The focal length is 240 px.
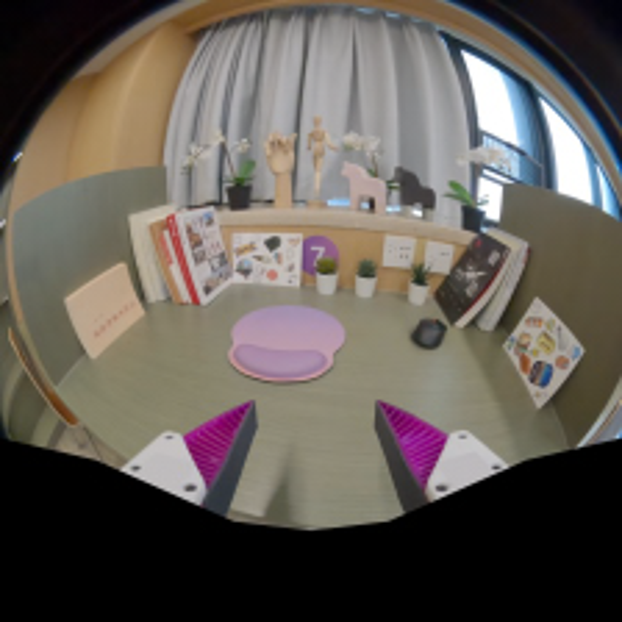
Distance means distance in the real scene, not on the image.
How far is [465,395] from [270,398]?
0.319 m

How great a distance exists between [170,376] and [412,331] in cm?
49.2

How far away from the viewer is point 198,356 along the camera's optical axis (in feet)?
1.356

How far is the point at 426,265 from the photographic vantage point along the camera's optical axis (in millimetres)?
621

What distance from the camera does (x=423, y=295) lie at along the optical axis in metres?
0.597

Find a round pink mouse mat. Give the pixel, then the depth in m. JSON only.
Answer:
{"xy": [287, 342], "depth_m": 0.457}

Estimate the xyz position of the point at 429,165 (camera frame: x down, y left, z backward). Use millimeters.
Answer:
(-589, -478, -771)

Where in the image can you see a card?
[545,351]

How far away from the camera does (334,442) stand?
27.6 centimetres

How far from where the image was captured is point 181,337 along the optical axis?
1.520 ft

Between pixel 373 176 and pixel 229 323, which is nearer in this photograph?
pixel 229 323

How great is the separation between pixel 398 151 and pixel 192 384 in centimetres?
100.7

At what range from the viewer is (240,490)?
20.9cm

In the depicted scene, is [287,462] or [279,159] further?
[279,159]

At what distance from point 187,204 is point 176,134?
0.377 metres

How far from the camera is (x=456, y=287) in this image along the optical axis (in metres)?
0.561

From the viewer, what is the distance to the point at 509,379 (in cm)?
34.7

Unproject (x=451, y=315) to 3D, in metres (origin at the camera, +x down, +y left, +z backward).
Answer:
(0.013, -0.352, -0.541)

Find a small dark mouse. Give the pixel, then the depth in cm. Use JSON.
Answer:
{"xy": [429, 331], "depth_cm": 44.6}

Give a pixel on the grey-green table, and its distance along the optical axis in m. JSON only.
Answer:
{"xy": [320, 417], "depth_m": 0.312}

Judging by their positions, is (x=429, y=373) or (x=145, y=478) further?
(x=429, y=373)
